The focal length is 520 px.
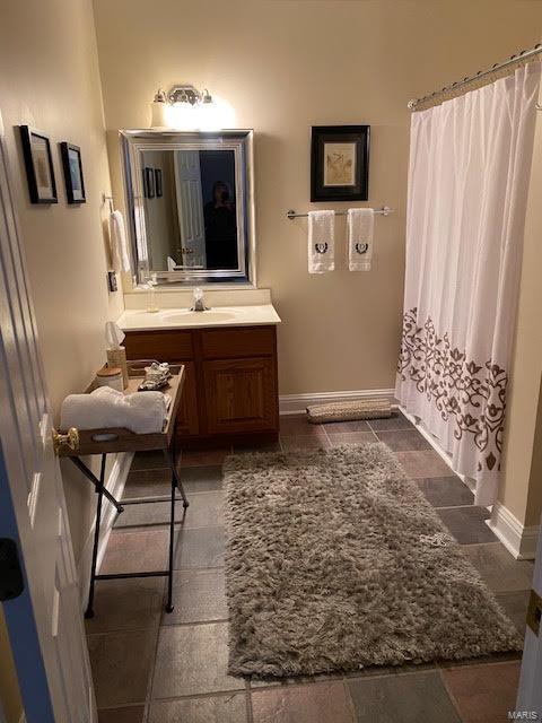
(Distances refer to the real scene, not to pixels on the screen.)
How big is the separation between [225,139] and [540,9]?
2024 millimetres

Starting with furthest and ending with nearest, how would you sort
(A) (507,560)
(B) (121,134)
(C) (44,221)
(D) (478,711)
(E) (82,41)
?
(B) (121,134), (E) (82,41), (A) (507,560), (C) (44,221), (D) (478,711)

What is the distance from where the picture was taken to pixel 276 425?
321 centimetres

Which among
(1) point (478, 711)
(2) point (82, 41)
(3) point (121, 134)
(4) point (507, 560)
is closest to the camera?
(1) point (478, 711)

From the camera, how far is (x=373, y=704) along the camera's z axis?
1583mm

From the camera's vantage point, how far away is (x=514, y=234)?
204 cm

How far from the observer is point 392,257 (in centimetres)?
348

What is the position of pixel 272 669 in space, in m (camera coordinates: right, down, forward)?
(0.01, 1.00, 1.69)

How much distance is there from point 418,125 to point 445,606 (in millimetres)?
2549

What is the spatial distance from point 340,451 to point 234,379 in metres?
0.77

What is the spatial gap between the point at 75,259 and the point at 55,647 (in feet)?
5.32

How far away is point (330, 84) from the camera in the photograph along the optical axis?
124 inches

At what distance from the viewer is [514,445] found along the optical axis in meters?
2.20

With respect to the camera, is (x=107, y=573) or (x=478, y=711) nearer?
(x=478, y=711)

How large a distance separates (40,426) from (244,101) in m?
2.71

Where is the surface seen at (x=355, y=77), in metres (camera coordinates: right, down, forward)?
(0.51, -1.73, 3.16)

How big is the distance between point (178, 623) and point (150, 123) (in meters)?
2.67

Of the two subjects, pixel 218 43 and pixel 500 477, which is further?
pixel 218 43

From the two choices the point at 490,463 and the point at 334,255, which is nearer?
the point at 490,463

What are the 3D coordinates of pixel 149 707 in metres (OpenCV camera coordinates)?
(-0.37, 1.06, 1.59)

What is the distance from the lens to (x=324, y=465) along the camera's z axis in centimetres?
296

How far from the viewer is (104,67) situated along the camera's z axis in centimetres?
300

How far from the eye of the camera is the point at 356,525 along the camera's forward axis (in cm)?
238
